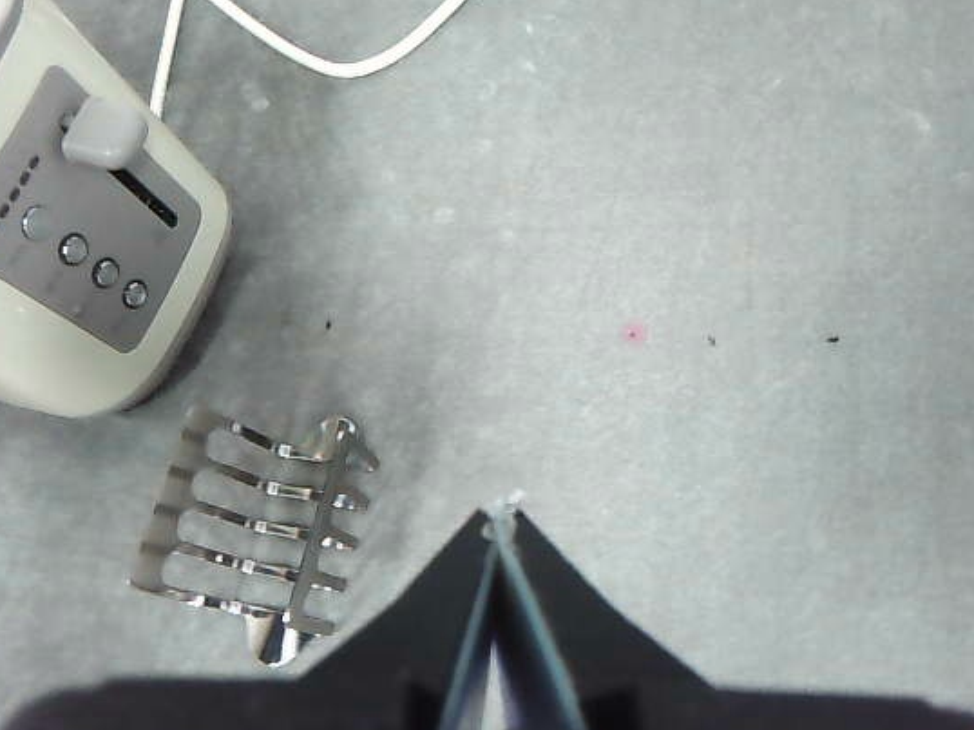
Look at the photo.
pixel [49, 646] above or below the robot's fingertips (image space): below
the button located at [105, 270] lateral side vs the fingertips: left
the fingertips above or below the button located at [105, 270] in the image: below
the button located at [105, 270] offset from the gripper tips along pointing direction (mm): 230
